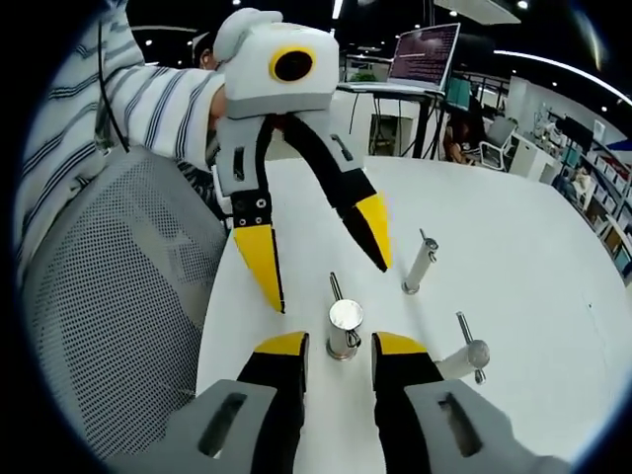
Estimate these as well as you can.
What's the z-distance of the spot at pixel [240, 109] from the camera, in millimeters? The depth is 106 millimeters.
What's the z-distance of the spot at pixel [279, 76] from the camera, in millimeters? The depth is 93 millimeters.
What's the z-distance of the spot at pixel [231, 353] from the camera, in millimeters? The depth is 147 millimeters.
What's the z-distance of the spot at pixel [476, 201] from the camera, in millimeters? The depth is 322 millimeters.
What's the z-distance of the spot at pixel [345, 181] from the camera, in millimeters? The depth is 129 millimeters.
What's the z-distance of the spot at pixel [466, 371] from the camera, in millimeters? The depth is 87 millimeters.
